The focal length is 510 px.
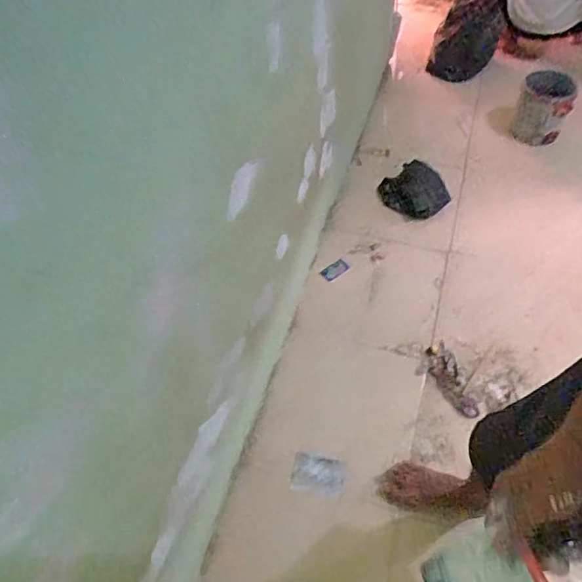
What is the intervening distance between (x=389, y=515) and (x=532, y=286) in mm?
893

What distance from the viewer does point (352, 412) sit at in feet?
4.239

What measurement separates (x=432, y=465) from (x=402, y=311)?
1.520ft

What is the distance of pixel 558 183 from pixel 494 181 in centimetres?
24.2

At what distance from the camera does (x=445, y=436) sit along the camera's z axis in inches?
48.89

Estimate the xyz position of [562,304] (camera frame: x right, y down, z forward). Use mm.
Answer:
(806, 40, 1527)

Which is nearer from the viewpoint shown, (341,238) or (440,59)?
(341,238)

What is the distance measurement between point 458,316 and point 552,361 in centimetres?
27.5

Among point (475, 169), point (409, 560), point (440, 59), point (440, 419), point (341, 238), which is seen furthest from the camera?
point (440, 59)

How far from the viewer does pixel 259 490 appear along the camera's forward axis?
1.197 m

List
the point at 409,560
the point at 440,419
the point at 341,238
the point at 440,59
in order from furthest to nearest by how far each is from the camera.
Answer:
1. the point at 440,59
2. the point at 341,238
3. the point at 440,419
4. the point at 409,560

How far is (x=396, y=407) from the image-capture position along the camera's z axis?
1303 mm

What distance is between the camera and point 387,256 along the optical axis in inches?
65.07

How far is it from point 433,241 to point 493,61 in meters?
1.025

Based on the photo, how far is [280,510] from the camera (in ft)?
3.877

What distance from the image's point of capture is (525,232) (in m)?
1.834

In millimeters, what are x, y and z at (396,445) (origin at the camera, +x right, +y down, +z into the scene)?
(257, 375, 1247)

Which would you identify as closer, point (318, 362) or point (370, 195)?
point (318, 362)

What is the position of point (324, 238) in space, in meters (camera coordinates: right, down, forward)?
(0.108, -0.170, 1.675)

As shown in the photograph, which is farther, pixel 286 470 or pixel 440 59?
pixel 440 59

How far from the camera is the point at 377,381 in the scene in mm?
1356

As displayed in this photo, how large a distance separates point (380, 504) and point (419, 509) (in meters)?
0.087

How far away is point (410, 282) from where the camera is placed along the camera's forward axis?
1594 mm
